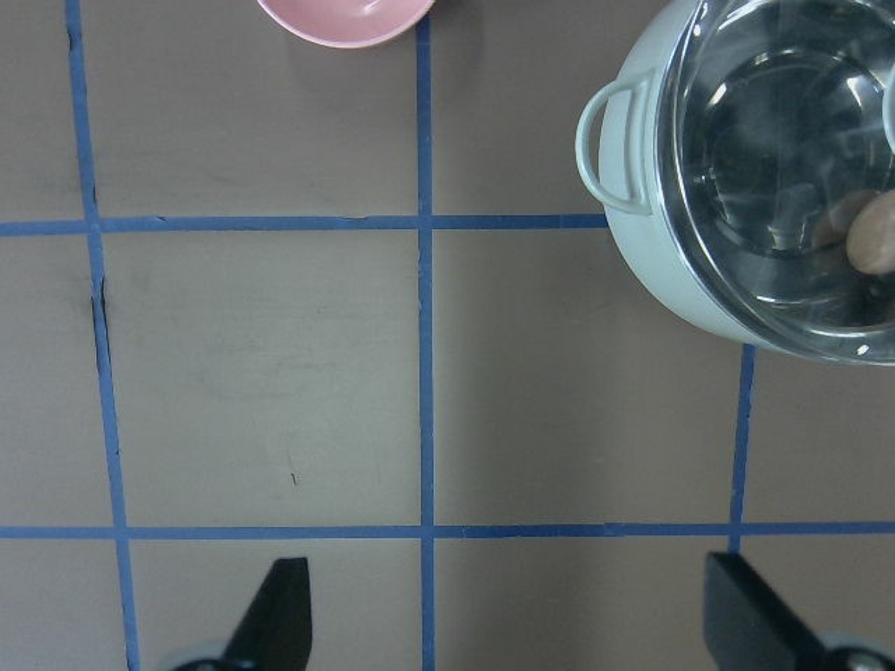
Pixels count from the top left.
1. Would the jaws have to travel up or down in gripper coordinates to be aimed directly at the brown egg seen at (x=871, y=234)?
up
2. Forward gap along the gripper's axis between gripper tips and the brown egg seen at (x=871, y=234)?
24.5cm
